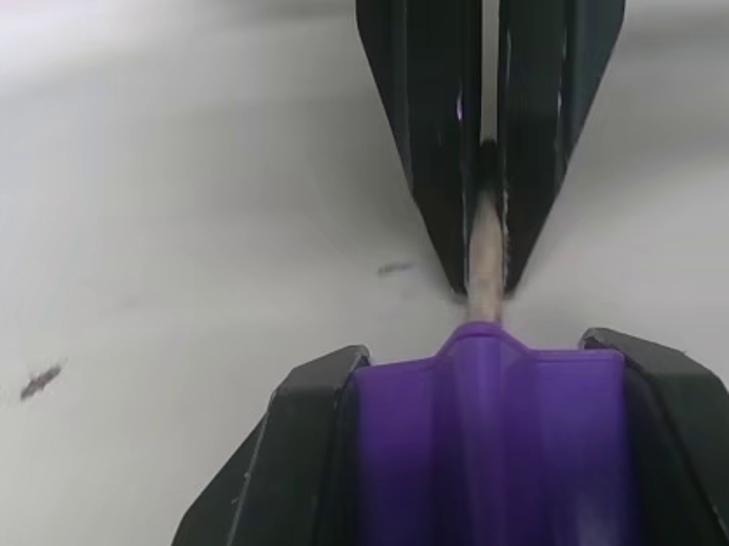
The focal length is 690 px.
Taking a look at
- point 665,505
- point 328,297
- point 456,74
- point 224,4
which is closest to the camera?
point 665,505

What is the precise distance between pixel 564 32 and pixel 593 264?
3.6cm

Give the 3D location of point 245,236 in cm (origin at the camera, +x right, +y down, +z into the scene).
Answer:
(-2.0, -0.6, 12.1)

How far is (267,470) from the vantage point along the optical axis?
6.7 cm

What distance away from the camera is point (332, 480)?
2.58 inches

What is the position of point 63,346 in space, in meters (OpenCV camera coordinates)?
(-0.051, 0.012, 0.120)

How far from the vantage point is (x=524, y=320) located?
0.339ft

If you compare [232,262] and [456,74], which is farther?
[232,262]

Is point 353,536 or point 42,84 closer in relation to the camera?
point 353,536

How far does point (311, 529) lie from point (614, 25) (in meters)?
0.071

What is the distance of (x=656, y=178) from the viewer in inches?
4.28

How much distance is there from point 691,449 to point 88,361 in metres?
0.094

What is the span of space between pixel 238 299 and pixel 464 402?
5.3 centimetres

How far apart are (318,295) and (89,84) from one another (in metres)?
0.076

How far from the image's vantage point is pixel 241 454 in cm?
7.4

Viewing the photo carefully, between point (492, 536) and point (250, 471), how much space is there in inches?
0.97

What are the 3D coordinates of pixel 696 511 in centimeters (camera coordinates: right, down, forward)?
(2.9, 2.1, 5.8)

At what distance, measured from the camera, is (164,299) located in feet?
0.391

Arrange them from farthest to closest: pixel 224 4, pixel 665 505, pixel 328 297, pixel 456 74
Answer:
pixel 224 4 → pixel 328 297 → pixel 456 74 → pixel 665 505

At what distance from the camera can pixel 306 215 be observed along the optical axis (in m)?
0.120

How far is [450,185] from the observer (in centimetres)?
9.4

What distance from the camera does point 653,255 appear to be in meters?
0.104

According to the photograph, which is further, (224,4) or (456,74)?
(224,4)
